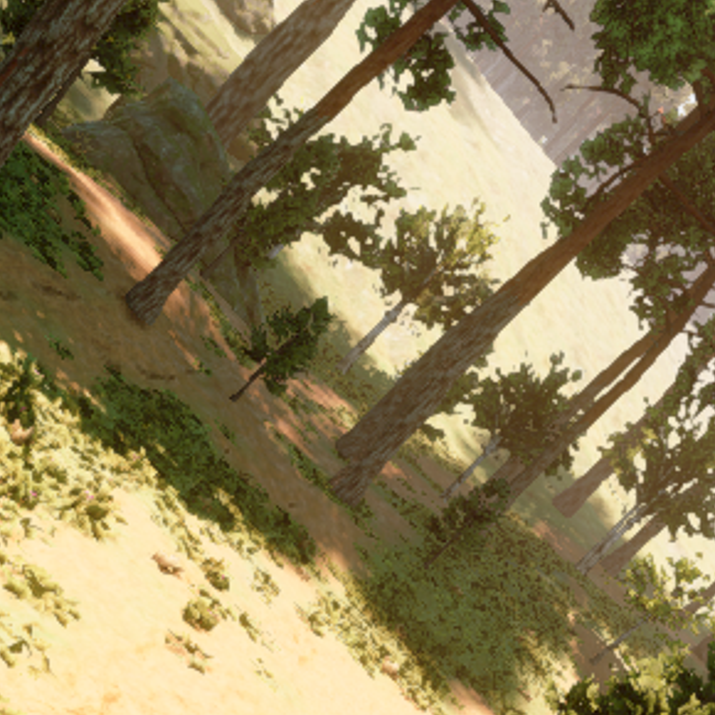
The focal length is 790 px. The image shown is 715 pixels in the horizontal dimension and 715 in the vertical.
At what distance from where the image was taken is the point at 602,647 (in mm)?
30806

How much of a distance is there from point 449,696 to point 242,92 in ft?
78.5

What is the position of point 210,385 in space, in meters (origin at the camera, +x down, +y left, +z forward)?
(0.89, 3.87, 20.91)

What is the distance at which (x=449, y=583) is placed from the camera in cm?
2428

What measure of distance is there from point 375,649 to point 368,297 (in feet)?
102

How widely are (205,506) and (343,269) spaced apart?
32.1 m

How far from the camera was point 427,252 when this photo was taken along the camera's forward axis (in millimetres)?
37059

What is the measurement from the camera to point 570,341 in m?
68.6

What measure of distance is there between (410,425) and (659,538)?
42723 millimetres

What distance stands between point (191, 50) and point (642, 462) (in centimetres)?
4676

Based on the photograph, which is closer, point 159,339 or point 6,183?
point 6,183

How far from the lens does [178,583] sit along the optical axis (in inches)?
456

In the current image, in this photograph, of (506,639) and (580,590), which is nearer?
(506,639)

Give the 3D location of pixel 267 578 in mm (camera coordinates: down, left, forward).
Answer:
(4444, 1799, 15134)

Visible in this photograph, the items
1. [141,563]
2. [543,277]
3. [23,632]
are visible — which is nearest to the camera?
[23,632]

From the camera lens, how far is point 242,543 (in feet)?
50.9

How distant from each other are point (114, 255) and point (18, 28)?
6036 millimetres

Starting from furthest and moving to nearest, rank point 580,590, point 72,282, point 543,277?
point 580,590 > point 543,277 > point 72,282

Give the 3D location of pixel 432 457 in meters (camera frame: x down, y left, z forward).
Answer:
(4.96, -3.54, 37.23)

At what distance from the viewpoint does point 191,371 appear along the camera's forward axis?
2036 cm

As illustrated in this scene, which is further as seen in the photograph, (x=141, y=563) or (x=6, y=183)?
(x=6, y=183)

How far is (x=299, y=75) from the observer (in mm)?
55279

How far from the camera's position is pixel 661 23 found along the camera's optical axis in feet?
57.2
